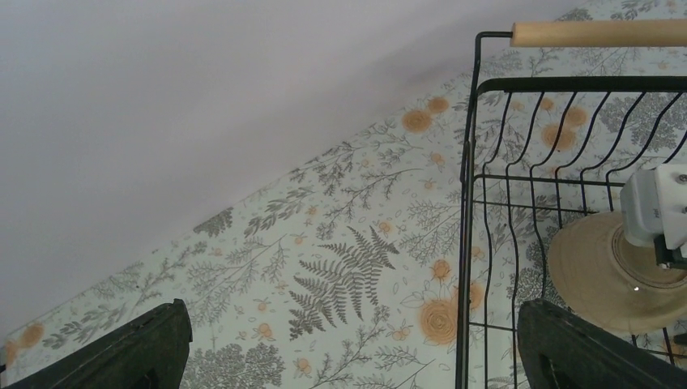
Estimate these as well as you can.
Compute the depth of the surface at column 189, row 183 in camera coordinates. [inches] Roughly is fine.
Estimated at 16 inches.
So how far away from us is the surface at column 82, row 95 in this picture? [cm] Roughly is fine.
27 centimeters or so.
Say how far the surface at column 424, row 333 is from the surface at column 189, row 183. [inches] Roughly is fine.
It's about 12 inches.
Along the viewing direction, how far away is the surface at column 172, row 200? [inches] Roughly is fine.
About 16 inches.
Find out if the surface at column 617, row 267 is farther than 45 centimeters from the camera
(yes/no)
No
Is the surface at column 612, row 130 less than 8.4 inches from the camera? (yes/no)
No
